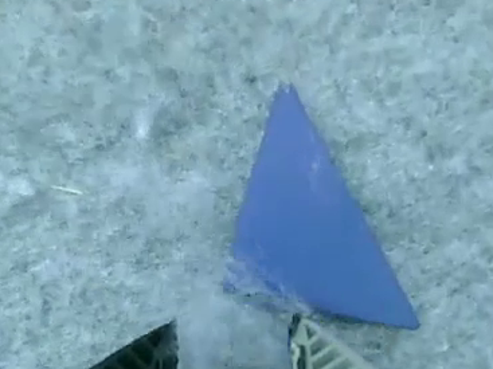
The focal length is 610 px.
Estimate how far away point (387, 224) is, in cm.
13.6
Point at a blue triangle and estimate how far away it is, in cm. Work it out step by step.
Pixel: (309, 230)
Edges: (228, 270), (358, 202)
Size in pixels = √((358 − 228)² + (270 − 202)²) = 147 px
Physical size ≈ 3.3 cm
Distance from the camera = focal length × physical size / size in pixels = 610 × 3.3 / 147 = 13.7 cm
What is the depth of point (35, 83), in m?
0.120
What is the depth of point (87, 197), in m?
0.130
